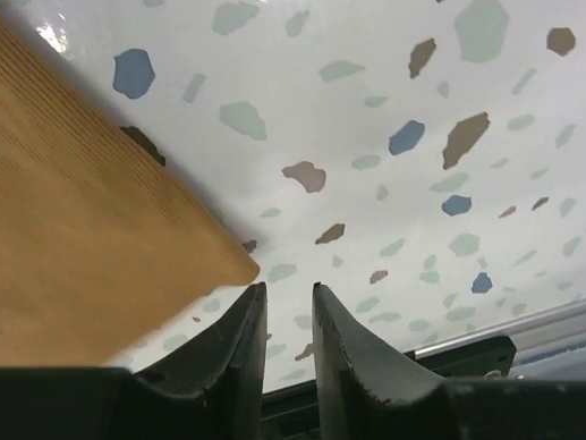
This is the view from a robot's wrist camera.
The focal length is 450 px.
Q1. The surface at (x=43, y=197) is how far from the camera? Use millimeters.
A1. 149

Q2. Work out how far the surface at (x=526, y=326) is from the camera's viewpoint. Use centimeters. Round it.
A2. 30

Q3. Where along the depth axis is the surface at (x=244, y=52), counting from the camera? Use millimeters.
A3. 139

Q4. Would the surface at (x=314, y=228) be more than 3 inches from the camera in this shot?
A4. Yes.

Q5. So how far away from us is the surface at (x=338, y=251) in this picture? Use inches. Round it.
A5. 8

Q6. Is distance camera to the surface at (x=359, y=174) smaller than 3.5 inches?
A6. No.

